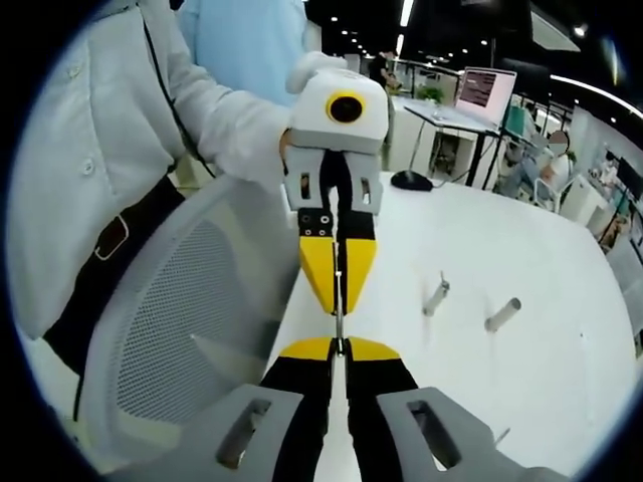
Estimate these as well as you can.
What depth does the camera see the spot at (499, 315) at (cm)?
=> 20.8 centimeters or so.
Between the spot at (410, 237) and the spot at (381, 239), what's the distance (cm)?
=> Roughly 5.6 centimeters.
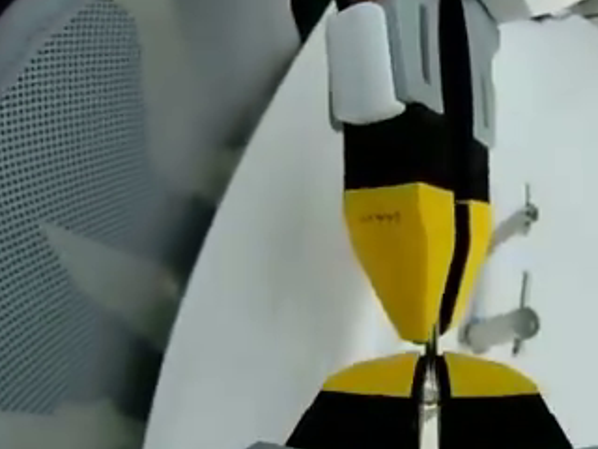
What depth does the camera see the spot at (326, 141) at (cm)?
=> 29.3 centimeters or so.
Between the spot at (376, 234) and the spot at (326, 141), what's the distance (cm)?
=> Roughly 20.1 centimeters.
